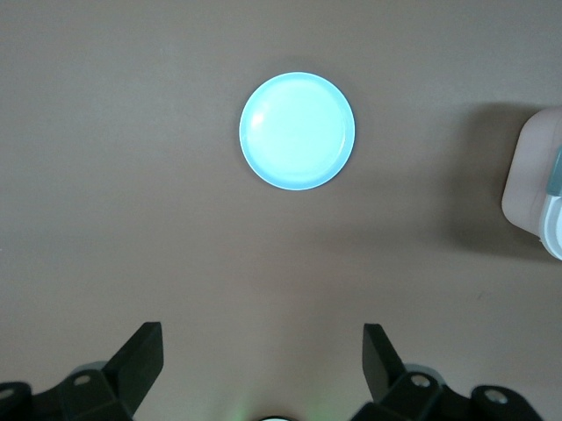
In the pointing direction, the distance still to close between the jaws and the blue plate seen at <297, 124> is 16 inches.
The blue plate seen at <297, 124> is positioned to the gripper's right.
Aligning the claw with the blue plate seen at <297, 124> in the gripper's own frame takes 1 inch to the right and 7 inches up.
